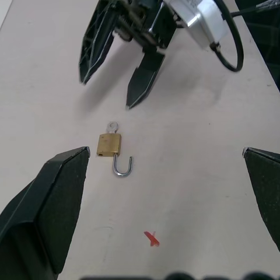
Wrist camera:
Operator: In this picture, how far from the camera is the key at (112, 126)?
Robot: I'd estimate 24.7 centimeters.
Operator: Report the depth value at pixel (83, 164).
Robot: Somewhere near 9.7 centimeters.
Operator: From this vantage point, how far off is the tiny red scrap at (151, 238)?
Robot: Roughly 18.5 centimeters from the viewpoint.
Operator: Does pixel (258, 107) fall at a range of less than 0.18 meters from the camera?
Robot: No.
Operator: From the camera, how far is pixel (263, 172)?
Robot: It's 8.6 centimeters away.
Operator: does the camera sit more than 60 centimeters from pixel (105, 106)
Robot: No.
